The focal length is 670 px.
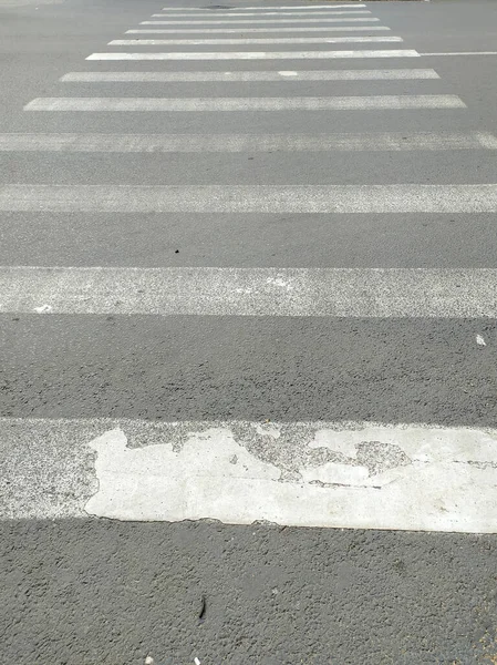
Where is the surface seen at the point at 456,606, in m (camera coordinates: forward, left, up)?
(2.81, -0.87, -1.15)

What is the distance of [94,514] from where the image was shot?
326 centimetres

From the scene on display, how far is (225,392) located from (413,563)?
1.54m

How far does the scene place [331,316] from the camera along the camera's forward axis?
4.77m

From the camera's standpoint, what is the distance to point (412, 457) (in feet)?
11.7

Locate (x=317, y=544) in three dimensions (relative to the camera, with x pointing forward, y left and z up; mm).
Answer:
(3082, -315, -974)

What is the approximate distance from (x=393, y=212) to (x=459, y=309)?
180 cm

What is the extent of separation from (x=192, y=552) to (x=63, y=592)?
577 mm

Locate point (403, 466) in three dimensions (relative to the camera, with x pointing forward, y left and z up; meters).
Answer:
(3.50, -0.81, -0.69)

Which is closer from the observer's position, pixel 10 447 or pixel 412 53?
pixel 10 447

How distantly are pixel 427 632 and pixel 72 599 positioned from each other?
58.7 inches

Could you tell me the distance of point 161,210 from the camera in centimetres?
646

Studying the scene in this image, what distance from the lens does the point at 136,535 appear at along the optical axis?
3.14 m

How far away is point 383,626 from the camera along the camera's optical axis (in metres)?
2.74

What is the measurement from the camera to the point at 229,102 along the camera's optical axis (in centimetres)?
969

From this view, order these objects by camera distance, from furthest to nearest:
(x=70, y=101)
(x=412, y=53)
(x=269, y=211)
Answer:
(x=412, y=53) → (x=70, y=101) → (x=269, y=211)

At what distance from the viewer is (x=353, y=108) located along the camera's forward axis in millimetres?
9312

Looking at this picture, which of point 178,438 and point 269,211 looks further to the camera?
point 269,211

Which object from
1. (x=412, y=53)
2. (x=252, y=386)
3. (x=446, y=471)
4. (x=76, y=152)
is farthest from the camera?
(x=412, y=53)

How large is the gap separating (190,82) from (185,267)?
6260 millimetres

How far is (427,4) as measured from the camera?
57.0ft

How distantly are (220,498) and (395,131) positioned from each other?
6.40 m

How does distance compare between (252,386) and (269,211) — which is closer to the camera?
(252,386)
